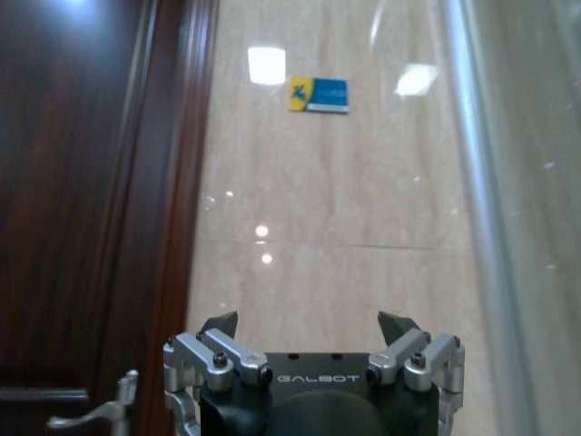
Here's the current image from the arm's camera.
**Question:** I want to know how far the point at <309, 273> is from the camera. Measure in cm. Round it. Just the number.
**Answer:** 55

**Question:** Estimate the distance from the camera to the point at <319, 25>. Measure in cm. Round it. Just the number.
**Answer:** 66

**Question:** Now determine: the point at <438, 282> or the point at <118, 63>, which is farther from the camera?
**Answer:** point at <118, 63>

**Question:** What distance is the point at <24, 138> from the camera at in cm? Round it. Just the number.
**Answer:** 66

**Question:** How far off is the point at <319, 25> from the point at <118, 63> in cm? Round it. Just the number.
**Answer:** 48

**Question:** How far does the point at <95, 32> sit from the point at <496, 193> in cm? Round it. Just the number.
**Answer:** 94

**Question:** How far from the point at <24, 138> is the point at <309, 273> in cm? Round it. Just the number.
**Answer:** 66

